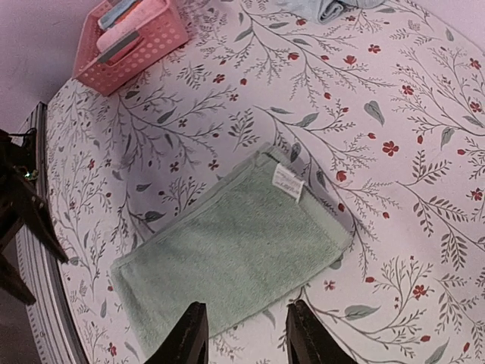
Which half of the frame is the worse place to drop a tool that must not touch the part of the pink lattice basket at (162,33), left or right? left
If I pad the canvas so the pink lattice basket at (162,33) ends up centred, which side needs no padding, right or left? right
